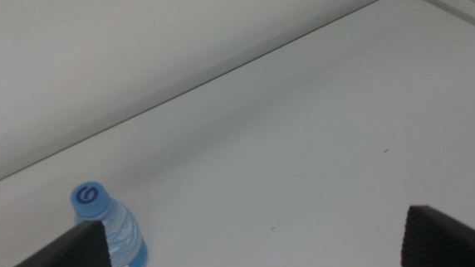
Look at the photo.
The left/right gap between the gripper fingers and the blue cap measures 0.146 m to the left.
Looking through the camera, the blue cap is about 0.355 m away.
